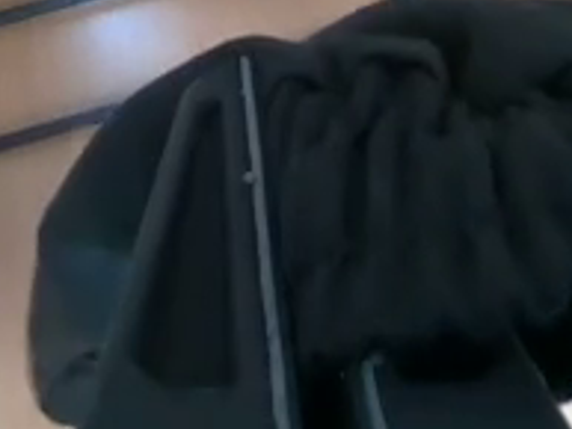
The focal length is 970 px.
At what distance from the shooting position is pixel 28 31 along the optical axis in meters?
1.235

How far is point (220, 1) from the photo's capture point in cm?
126.3

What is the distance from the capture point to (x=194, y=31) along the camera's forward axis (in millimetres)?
1254

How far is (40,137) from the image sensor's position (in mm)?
1209
